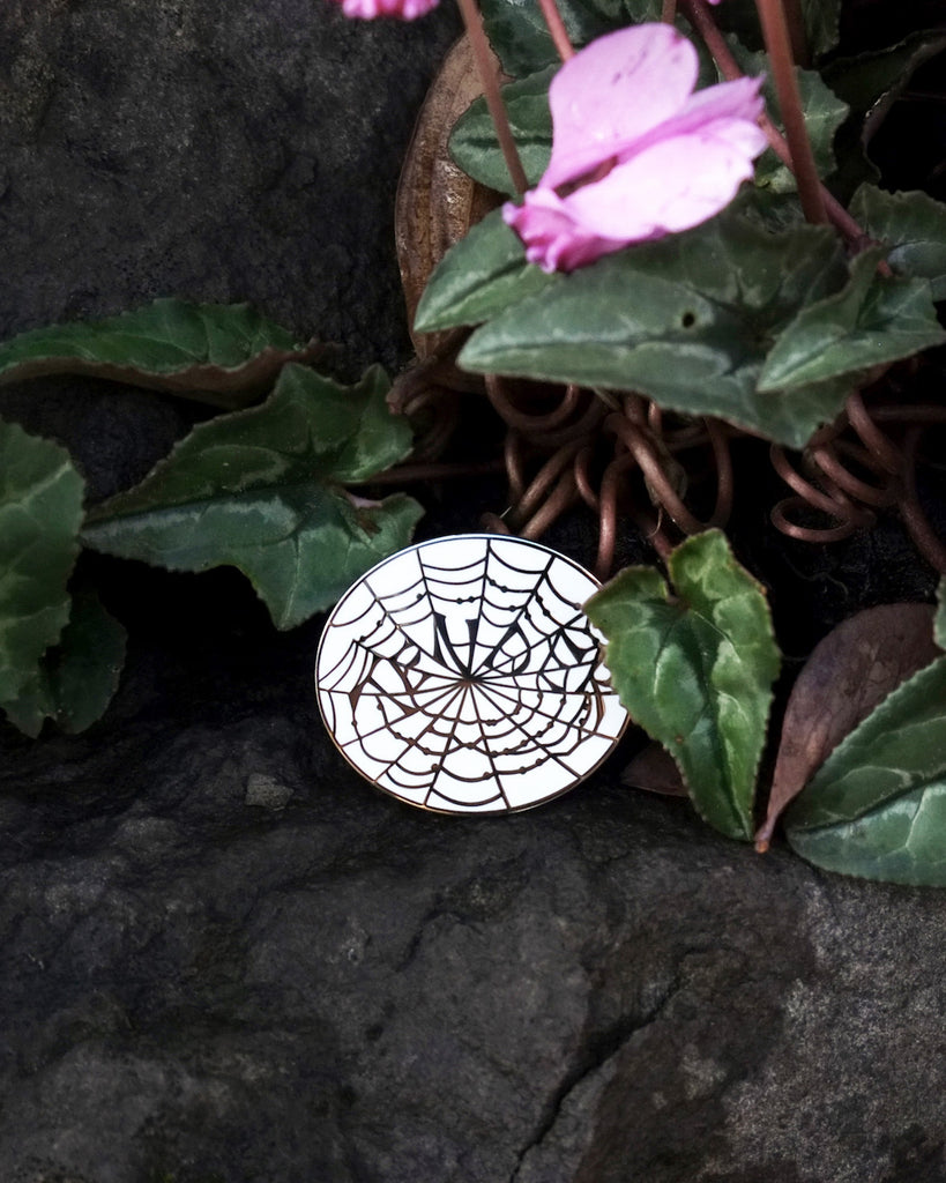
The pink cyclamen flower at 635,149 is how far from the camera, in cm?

19 cm

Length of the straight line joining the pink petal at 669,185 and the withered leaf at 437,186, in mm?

75 mm

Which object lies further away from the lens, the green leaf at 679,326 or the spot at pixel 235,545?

the spot at pixel 235,545

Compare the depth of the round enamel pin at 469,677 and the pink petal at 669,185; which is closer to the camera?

the pink petal

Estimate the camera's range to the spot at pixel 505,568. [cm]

24 cm

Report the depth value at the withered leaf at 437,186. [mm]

250 mm

